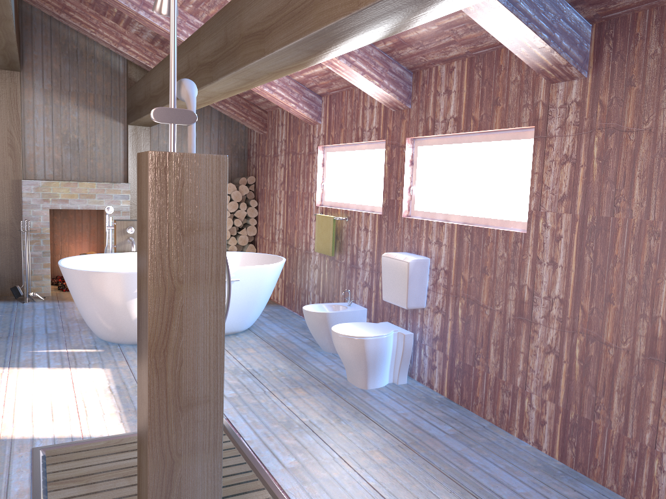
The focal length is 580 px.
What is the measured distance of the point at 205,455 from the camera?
2014 mm

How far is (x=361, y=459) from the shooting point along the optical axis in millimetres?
2946

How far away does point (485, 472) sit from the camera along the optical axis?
2861mm

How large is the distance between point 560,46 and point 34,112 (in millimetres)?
5772

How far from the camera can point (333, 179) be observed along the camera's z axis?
5728mm

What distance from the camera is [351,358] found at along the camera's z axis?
153 inches

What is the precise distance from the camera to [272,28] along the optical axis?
2644 mm

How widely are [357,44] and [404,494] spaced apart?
200 cm

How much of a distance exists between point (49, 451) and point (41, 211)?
165 inches

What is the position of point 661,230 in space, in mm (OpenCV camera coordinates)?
(1417, -83, 2491)

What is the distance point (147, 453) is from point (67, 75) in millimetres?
5810

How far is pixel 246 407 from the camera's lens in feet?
11.7

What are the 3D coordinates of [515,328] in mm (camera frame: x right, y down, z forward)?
(1036, 449, 3276)

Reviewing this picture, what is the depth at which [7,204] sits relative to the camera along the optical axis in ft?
20.7

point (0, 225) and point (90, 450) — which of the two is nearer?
point (90, 450)

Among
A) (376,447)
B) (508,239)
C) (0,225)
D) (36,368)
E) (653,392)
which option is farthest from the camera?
(0,225)

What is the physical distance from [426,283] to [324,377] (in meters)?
1.00

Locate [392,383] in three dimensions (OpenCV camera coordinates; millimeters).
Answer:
(423, 950, 4100)

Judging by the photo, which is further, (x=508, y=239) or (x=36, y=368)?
(x=36, y=368)

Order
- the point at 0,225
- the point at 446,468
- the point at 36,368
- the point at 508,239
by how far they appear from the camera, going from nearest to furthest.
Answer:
1. the point at 446,468
2. the point at 508,239
3. the point at 36,368
4. the point at 0,225

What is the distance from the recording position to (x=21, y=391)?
368cm

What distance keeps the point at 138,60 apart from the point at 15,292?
9.23 feet

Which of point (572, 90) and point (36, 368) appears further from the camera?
point (36, 368)
